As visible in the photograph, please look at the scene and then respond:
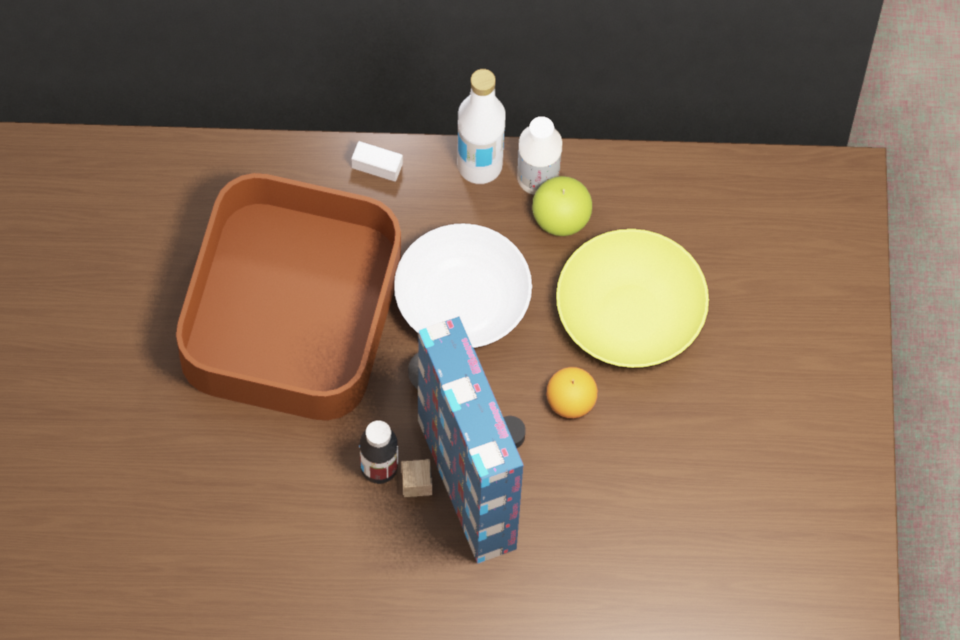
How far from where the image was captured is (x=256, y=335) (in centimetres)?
439.6

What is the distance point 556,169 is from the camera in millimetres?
4448

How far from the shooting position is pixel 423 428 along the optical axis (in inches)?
170.50

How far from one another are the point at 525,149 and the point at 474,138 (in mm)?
70

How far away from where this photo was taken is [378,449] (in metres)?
4.23

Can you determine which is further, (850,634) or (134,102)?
(134,102)

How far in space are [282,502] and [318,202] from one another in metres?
0.41

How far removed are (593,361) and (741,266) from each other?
23.9 cm

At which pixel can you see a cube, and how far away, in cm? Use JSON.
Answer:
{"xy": [416, 478], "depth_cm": 428.3}

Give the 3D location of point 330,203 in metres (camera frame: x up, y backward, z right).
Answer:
(0.151, -4.427, -0.194)

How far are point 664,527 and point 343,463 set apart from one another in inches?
16.33

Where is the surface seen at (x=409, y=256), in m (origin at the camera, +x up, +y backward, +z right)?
(0.082, -4.407, -0.091)

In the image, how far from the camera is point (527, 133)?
173.25 inches

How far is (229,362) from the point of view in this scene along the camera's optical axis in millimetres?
4380

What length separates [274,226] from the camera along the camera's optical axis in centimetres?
446.2

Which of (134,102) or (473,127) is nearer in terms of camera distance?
(473,127)

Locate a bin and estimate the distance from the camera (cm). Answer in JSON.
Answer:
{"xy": [289, 296], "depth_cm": 442.0}

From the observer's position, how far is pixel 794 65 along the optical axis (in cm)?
485.9
